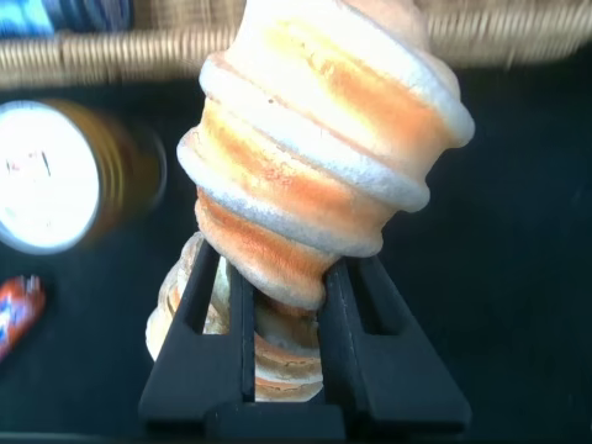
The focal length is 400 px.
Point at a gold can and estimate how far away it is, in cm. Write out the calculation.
Position in the image: (41, 173)
Endpoints: (60, 99), (71, 248)
Size in the image = √((71 − 60)² + (248 − 99)²) = 149 px
Actual size ≈ 6.4 cm
Depth = focal length × actual size ÷ size in the image = 400 × 6.4 ÷ 149 = 17.2 cm
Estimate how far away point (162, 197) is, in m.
0.251
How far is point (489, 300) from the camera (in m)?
0.245
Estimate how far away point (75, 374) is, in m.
0.286
